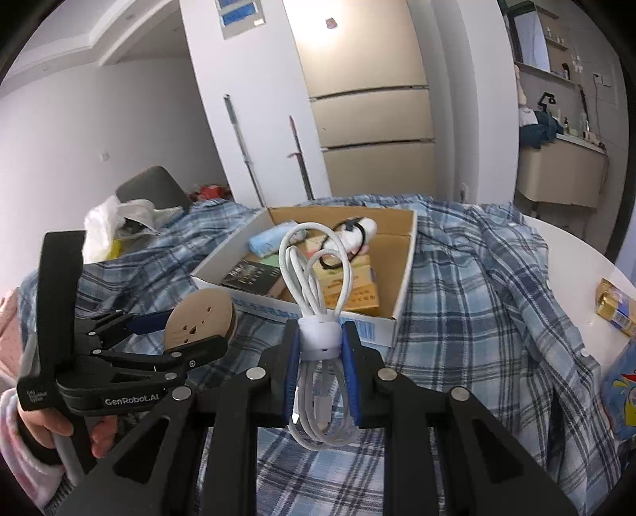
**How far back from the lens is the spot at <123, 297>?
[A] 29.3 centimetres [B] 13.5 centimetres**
A

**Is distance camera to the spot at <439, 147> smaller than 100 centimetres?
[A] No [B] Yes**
A

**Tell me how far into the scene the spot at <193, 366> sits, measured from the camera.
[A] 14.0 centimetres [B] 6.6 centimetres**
A

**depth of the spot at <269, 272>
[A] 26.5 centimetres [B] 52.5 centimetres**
A

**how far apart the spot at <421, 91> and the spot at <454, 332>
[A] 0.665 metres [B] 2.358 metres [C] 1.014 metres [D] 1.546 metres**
C

